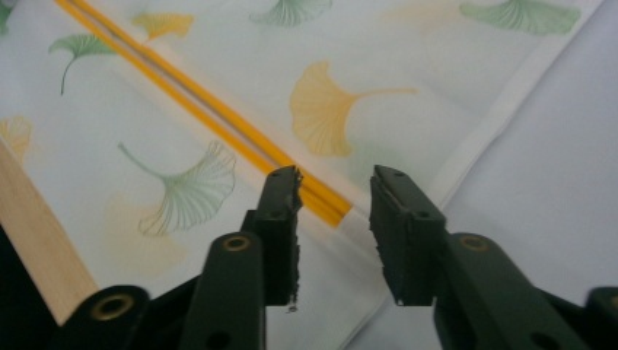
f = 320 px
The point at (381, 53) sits 6.8 inches from the camera.
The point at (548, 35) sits 6.4 inches from the camera.
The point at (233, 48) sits 7.5 inches from the camera.
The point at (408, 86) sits 6.3 inches from the camera.
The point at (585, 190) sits 5.0 inches from the camera.
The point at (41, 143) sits 7.7 inches from the camera.
